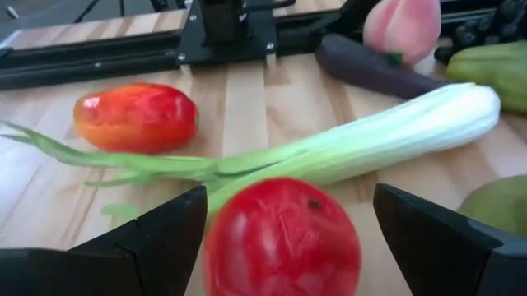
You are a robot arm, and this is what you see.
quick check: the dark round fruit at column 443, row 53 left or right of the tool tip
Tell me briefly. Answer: Confirmed: right.
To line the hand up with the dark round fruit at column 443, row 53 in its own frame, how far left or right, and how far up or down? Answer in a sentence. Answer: The gripper should go 18.1 cm right and 5.7 cm up.
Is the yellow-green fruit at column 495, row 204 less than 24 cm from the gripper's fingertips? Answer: yes
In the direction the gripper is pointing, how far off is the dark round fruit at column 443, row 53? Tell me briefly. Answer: 20.8 cm from the fingertips.
